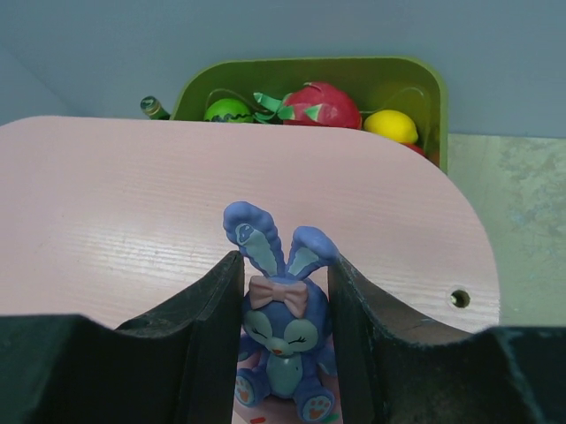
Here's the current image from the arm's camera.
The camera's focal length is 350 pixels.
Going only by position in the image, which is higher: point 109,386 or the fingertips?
the fingertips

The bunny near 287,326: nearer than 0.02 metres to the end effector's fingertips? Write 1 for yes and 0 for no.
0

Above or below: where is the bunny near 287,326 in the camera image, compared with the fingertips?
below

